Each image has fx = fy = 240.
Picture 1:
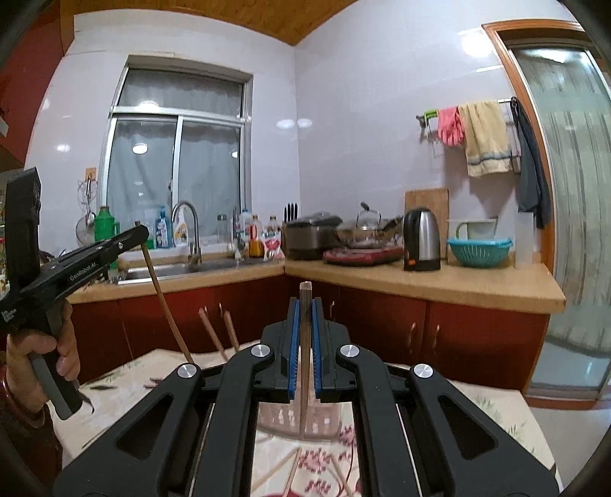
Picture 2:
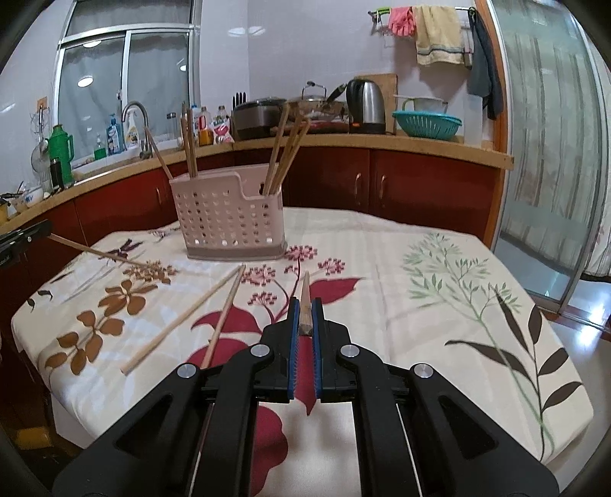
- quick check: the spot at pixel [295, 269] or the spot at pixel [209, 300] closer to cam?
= spot at pixel [209, 300]
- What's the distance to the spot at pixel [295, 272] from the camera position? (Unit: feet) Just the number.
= 1.1
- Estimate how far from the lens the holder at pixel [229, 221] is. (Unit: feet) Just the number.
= 1.2
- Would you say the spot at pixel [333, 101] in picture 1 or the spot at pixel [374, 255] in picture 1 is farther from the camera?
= spot at pixel [333, 101] in picture 1
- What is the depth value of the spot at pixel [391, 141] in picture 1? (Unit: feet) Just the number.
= 4.0
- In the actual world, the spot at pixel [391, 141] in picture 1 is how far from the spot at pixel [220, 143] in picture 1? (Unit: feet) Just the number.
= 4.2
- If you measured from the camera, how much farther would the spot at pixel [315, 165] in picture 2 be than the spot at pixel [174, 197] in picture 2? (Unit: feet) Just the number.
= 1.4
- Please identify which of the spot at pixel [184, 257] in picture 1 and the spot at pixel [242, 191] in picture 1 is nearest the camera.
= spot at pixel [184, 257] in picture 1
